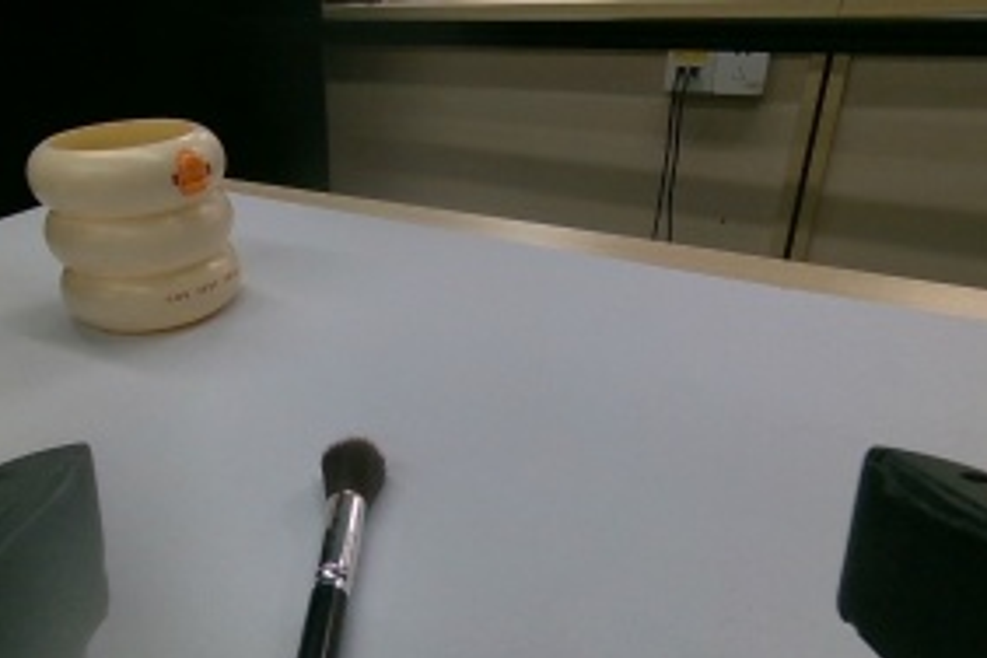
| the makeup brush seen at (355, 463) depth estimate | 28 cm |
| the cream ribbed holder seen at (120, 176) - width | 10 cm |
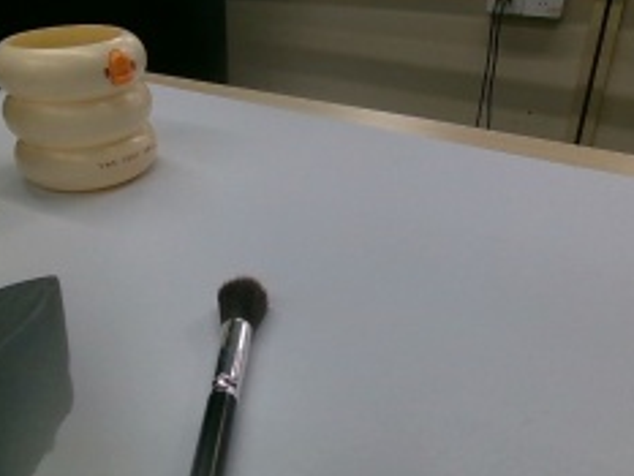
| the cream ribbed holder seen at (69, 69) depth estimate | 37 cm |
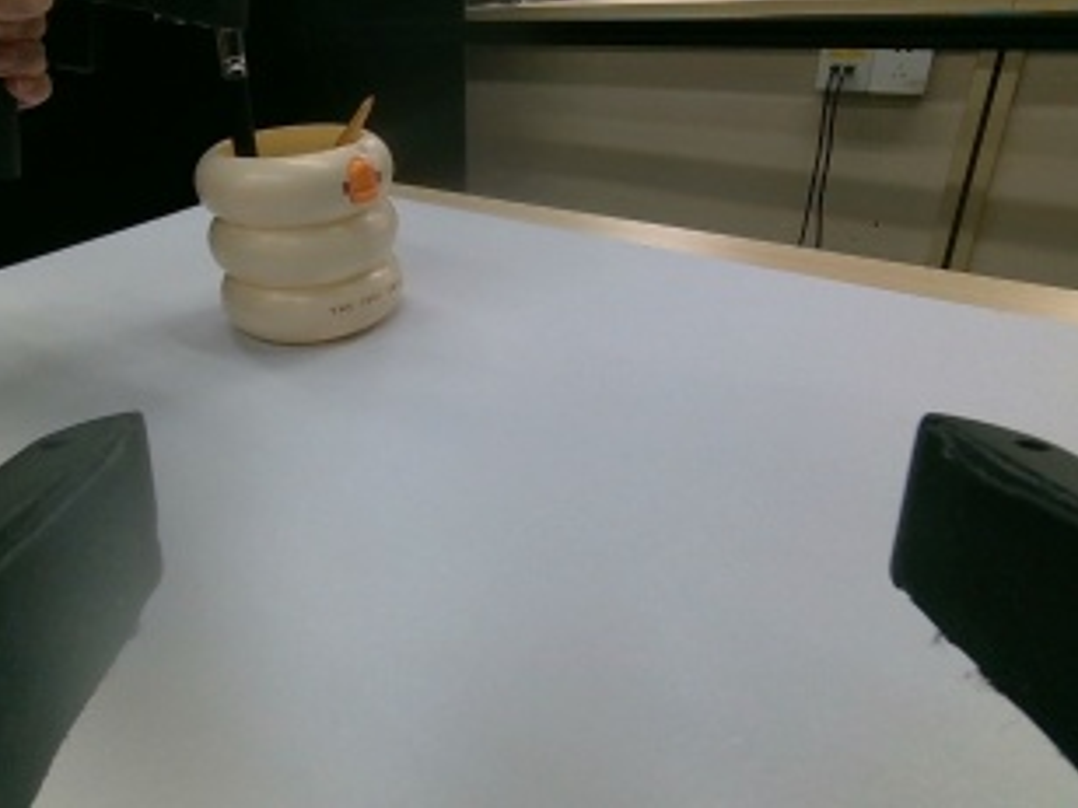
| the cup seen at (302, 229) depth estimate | 38 cm |
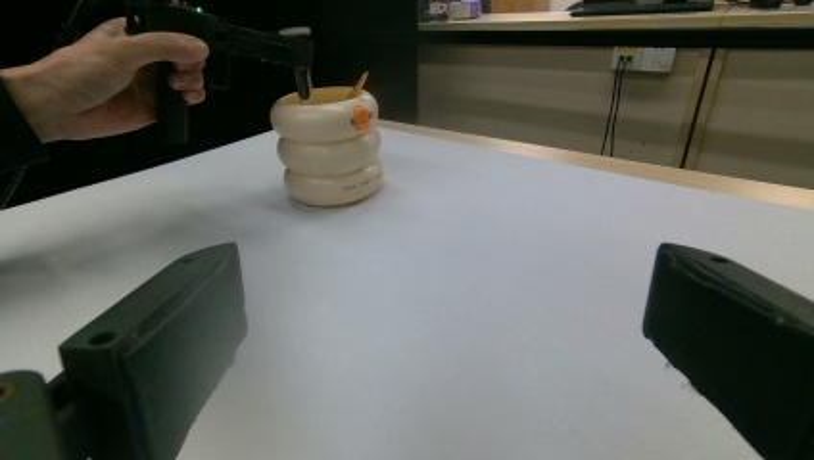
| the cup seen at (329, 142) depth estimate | 38 cm |
